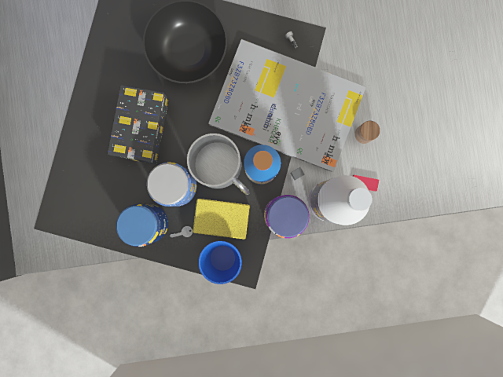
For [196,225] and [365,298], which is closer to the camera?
[196,225]

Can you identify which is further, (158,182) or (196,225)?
(196,225)

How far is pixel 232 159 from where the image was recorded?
100.6 cm

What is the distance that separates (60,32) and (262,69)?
1.276 feet

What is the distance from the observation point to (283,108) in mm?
996

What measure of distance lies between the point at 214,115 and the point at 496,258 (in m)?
1.098

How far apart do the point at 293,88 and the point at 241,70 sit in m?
0.102

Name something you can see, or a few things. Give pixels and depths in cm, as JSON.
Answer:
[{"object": "sponge", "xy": [221, 218], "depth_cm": 97.0}, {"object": "jar", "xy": [287, 216], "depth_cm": 85.3}]

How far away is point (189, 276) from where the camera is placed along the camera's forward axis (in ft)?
5.403

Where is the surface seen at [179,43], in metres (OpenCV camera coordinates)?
(-0.135, -0.272, 1.013)

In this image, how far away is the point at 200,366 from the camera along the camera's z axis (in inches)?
58.90

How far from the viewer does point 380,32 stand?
40.10 inches

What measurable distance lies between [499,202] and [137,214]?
0.662 m

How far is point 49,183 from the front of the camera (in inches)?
39.75

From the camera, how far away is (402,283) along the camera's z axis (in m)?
1.644

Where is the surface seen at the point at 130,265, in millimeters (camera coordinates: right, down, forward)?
(-368, 236, 1648)

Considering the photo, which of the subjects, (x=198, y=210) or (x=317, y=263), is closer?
(x=198, y=210)

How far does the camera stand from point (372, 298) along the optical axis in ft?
5.390
